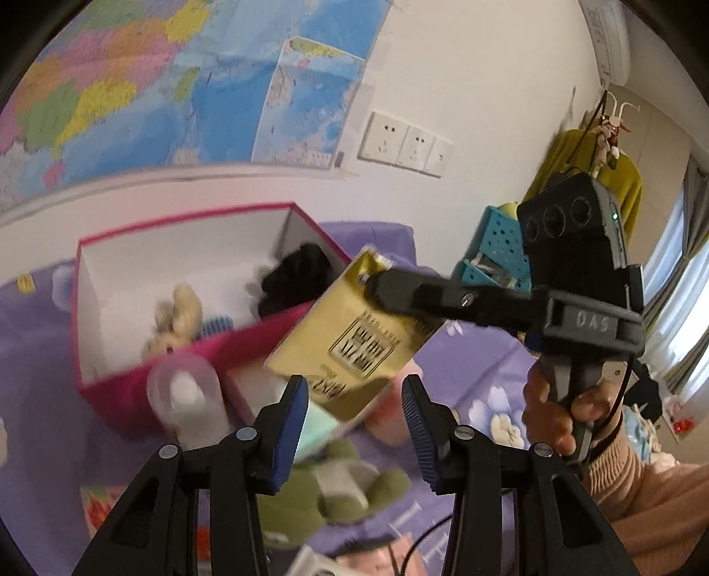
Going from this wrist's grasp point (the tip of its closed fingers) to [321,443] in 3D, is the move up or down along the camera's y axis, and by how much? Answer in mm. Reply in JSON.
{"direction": "down", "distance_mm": 70}

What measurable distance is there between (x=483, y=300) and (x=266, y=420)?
94 millimetres

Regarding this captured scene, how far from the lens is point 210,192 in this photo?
28.8 centimetres

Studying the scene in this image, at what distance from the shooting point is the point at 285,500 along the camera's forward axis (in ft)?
0.45

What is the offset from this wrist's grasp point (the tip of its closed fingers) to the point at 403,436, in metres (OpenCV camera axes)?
(0.048, 0.091, 0.119)

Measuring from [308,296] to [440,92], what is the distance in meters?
0.44

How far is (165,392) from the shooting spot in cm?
10.9

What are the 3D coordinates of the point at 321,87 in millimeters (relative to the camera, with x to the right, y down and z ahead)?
(-45, -293, 269)

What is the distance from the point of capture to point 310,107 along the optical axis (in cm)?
28.5

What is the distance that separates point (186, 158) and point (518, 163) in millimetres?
908

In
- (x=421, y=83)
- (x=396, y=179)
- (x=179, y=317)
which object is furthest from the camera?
(x=396, y=179)

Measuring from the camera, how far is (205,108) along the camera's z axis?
0.689 ft

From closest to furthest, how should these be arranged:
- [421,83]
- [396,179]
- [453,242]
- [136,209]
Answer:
[136,209], [421,83], [396,179], [453,242]

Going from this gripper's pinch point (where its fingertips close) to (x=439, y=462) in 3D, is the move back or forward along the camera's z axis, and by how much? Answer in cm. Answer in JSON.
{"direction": "back", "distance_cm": 6.3}

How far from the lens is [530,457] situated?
6.2 cm

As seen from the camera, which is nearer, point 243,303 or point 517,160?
point 243,303

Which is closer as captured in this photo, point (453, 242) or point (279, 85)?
point (279, 85)

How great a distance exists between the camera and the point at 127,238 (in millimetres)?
198

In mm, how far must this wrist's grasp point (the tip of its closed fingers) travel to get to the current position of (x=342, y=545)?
151

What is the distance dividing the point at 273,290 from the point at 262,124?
8.34 inches

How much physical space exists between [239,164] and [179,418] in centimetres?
30.5

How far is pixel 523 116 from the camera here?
1.736 ft

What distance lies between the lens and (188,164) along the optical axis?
0.24 metres

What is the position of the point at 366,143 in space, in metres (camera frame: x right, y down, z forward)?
(0.017, -0.259, 0.371)

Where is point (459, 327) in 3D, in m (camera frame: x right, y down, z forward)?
(0.166, 0.028, 0.416)

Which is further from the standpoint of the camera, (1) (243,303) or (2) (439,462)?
(1) (243,303)

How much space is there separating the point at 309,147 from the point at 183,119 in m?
0.18
